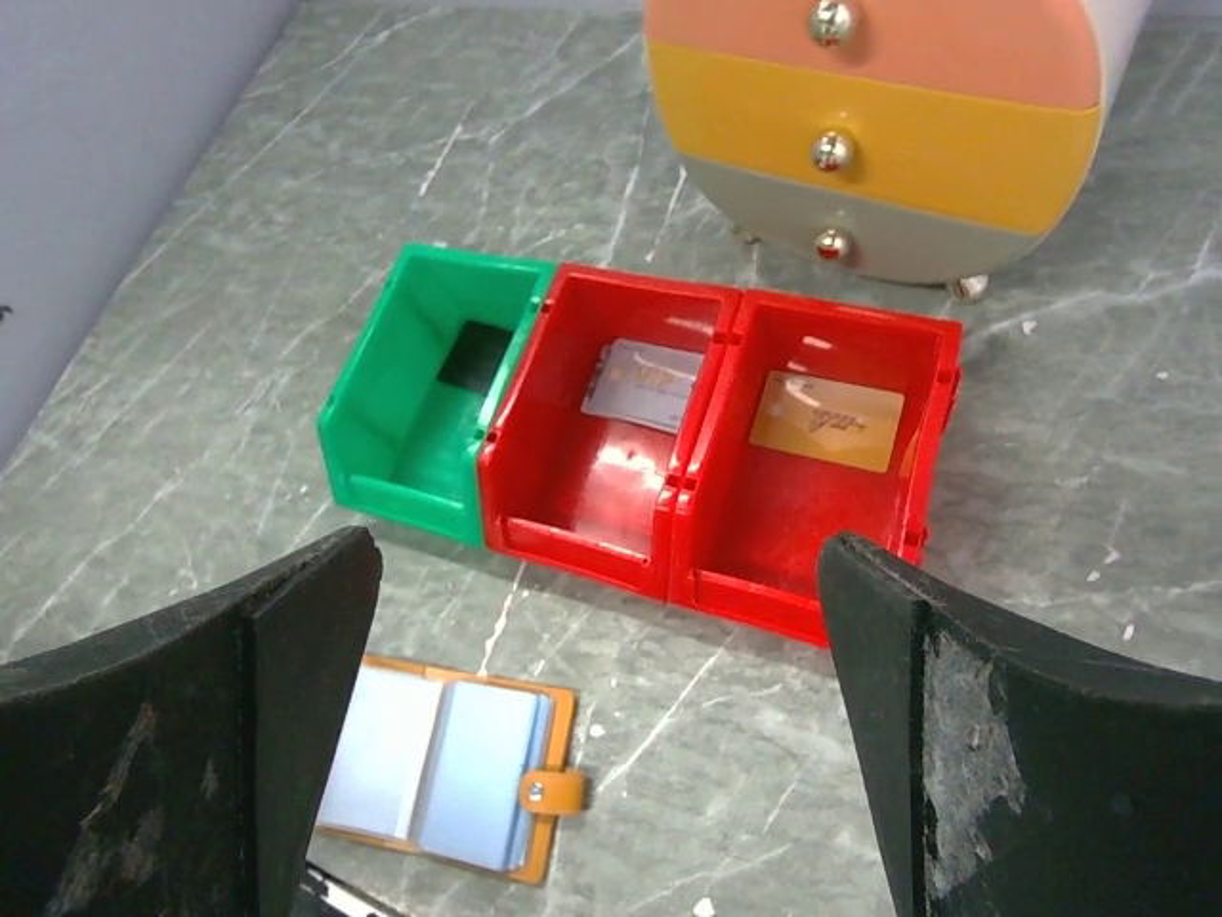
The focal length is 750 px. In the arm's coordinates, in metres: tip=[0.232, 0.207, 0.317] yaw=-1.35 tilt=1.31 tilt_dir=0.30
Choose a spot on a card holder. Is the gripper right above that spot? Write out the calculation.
Card holder: pixel (447, 772)
Where the gripper would land: (770, 697)
Gap right in the picture: about -0.189 m
Gap up in the picture: about -0.039 m
Picture right, in the arm's axes = (cos(yaw), sin(yaw)) = (cos(-1.35), sin(-1.35)) = (0.219, -0.976)
Picture up, in the arm's axes = (-sin(yaw), cos(yaw)) = (0.976, 0.219)
Move = gap right * picture right + gap up * picture up = -0.189 * (0.219, -0.976) + (-0.039) * (0.976, 0.219) = (-0.079, 0.176) m
Target = tip + move = (0.232, 0.207) + (-0.079, 0.176) = (0.153, 0.383) m
Length of the move = sqrt((-0.079)^2 + 0.176^2) = 0.193 m
Lined up (within 0.02 m)? 0.193 >= 0.02, so no
